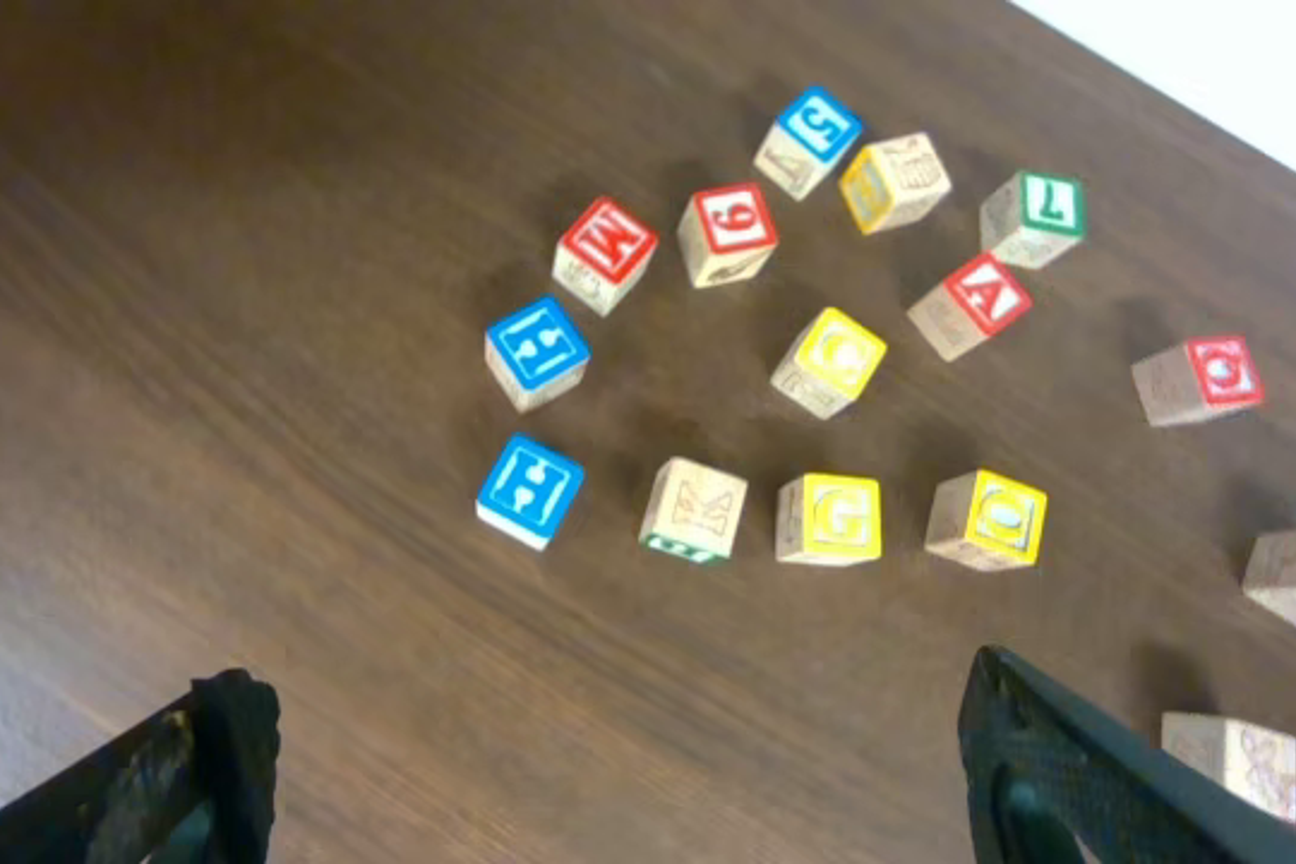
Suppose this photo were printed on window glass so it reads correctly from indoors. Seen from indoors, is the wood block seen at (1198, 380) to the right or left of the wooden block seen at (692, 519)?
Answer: Right
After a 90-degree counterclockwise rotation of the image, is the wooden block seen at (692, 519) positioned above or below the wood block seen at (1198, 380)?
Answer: Below
